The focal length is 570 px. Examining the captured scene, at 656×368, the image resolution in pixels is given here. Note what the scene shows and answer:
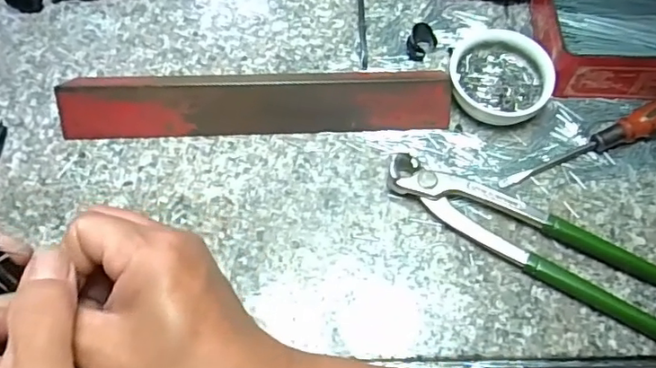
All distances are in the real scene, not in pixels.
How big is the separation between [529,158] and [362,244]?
0.132 meters

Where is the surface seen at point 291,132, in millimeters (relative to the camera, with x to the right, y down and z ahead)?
(-25, -36, 397)

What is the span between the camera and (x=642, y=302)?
1.112 ft

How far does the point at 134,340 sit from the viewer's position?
22.9cm

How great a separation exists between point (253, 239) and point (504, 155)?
0.587ft

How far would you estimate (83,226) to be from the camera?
9.67 inches

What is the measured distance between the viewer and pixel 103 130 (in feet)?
1.287

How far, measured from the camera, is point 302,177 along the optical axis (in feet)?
1.256

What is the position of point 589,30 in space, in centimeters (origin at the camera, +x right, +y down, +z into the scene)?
(19.1, -11.2, 39.2)

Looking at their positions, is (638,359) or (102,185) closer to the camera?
(638,359)

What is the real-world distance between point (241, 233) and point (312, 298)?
0.203 ft

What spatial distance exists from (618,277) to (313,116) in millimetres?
227

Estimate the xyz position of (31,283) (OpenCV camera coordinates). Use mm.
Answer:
(-113, 38, 232)

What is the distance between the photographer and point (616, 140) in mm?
377

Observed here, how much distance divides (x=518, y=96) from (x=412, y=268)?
14.8 cm

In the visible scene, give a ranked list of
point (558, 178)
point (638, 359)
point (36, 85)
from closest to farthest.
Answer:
1. point (638, 359)
2. point (558, 178)
3. point (36, 85)

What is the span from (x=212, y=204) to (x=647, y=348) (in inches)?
11.16

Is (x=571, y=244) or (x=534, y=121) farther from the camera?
(x=534, y=121)

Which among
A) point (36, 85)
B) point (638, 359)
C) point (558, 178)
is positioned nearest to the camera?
point (638, 359)

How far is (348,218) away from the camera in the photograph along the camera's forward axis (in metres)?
0.369

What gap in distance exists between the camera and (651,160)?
38.3 cm

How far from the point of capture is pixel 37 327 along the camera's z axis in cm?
21.9

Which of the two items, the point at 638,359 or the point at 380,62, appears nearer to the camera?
the point at 638,359
